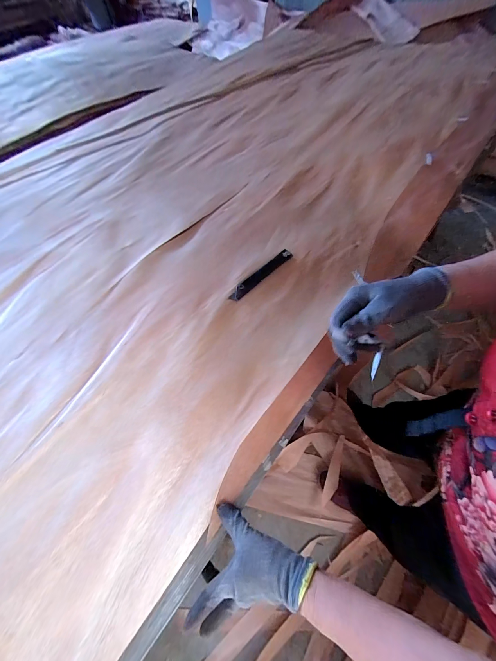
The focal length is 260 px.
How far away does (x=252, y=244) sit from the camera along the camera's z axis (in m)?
0.58

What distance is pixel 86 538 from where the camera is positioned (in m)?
0.33

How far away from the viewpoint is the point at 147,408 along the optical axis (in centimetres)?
39.9

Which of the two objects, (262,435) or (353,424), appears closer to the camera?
(262,435)

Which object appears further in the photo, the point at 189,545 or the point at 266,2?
the point at 266,2

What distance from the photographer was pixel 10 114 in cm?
146.9

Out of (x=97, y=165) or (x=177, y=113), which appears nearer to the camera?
(x=97, y=165)

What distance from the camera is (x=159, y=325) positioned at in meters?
0.46

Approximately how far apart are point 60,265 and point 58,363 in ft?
0.72

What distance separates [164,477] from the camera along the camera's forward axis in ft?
1.20

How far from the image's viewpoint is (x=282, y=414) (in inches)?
16.21

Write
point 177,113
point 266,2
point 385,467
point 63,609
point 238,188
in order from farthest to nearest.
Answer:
1. point 266,2
2. point 385,467
3. point 177,113
4. point 238,188
5. point 63,609

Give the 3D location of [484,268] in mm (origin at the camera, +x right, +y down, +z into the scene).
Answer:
(281, -74, 307)

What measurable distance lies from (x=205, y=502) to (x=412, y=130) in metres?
1.16

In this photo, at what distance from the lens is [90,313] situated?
0.48 meters

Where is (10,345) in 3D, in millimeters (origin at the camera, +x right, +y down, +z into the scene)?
(-408, 26, 445)

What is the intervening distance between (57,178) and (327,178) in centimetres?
71.1

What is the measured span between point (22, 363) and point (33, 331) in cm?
5.9

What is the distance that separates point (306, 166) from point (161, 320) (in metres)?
0.60

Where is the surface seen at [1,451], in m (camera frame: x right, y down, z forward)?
(-0.348, 0.171, 0.366)

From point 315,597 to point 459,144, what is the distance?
3.921 feet

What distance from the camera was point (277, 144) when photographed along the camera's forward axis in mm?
773

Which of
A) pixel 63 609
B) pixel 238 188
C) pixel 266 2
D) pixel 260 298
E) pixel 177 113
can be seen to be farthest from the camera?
pixel 266 2
